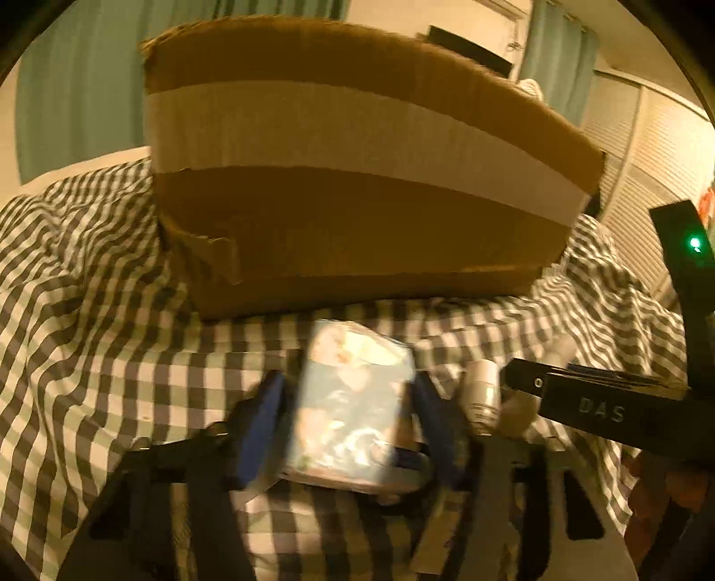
the brown cardboard box near (358, 179)–the light blue tissue pack near (353, 403) distance = 8.2 cm
measured depth of the small white bottle near (483, 392) = 12.4 cm
the point at (378, 111) distance to camera = 7.4 cm
camera range to the light blue tissue pack near (353, 403) = 9.8 cm
deeper of the brown cardboard box near (358, 179) and the point at (421, 242) = The point at (421, 242)
